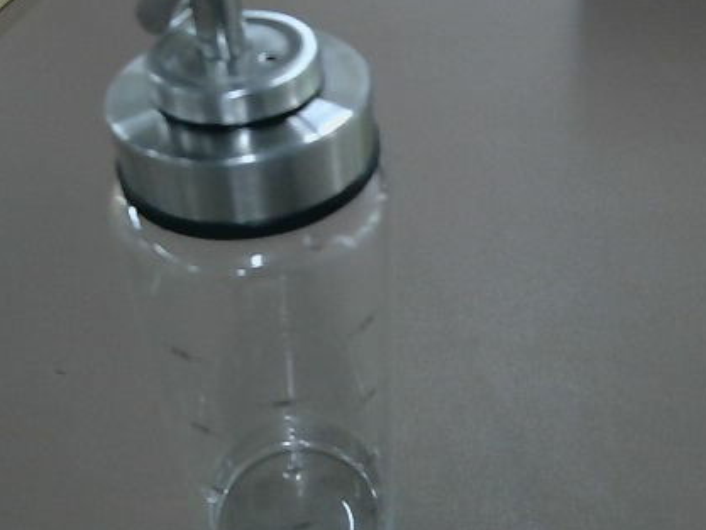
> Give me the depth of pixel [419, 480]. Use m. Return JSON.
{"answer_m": 0.27}
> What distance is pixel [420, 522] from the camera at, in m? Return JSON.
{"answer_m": 0.26}
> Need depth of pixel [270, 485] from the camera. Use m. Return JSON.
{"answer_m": 0.18}
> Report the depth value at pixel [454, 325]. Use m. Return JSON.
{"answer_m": 0.32}
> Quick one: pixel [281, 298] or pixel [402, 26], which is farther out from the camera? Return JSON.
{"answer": "pixel [402, 26]"}
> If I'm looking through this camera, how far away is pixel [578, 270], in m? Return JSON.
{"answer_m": 0.34}
